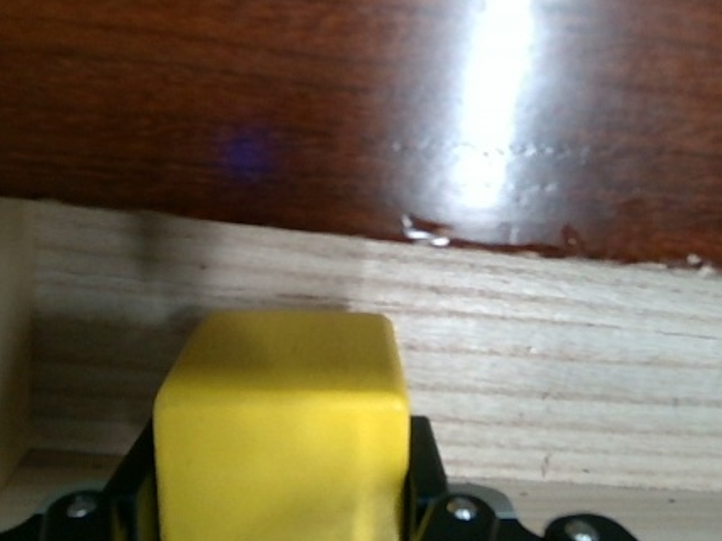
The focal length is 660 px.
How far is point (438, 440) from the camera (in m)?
0.208
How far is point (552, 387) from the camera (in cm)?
20.7
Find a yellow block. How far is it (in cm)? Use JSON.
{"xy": [283, 406], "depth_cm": 12.5}
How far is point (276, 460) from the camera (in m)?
0.126
